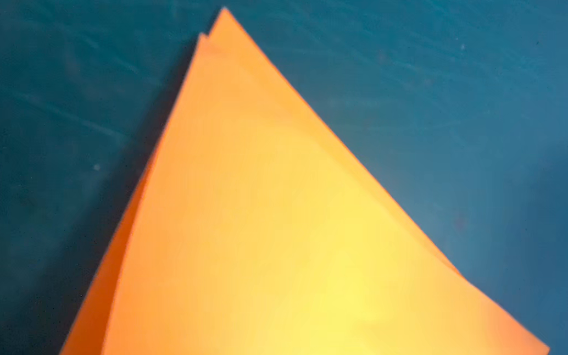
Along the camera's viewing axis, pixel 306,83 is 0.089 m out.
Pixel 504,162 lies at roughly 0.150 m from the camera.
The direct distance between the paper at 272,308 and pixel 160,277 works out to 0.029 m.
